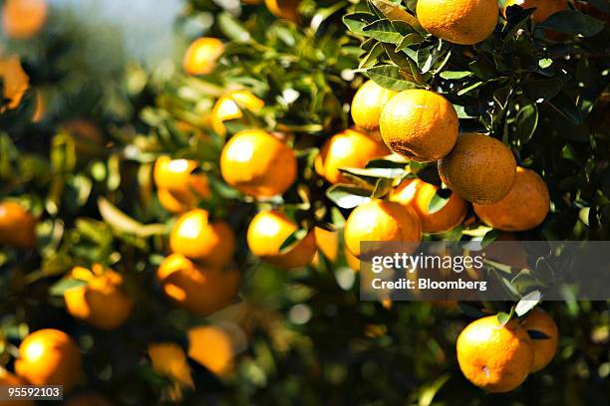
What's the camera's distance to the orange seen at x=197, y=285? Its depth is about 1.055 m.
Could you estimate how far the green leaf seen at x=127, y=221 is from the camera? The depth is 1.127 m.
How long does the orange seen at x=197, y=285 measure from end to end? Estimated 0.077 m.
